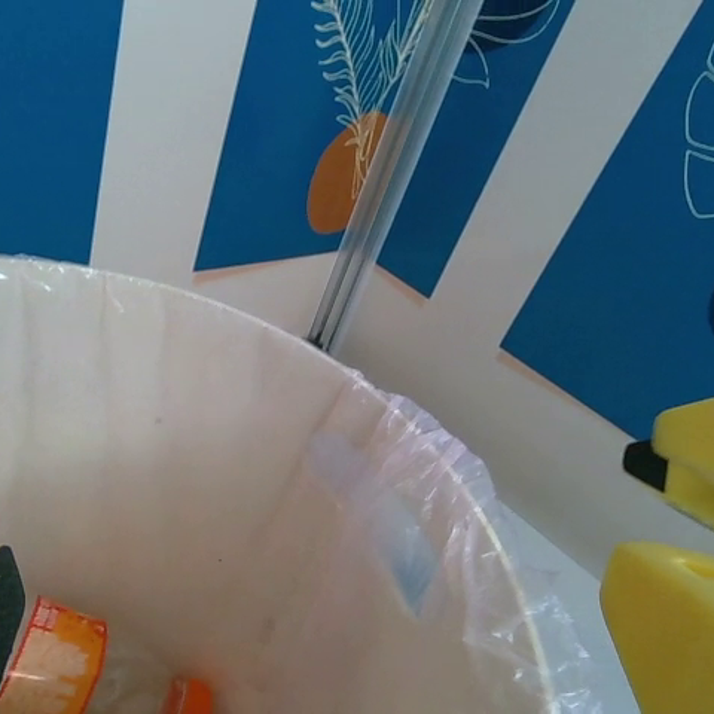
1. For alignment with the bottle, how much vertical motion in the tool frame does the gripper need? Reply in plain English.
Target offset 189 mm down.
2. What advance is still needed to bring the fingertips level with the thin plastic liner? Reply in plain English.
That'd be 162 mm.
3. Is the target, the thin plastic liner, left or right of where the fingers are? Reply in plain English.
From what I can see, left.
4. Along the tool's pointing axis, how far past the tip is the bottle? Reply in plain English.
About 120 mm.
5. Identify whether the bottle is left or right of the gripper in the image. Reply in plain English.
left
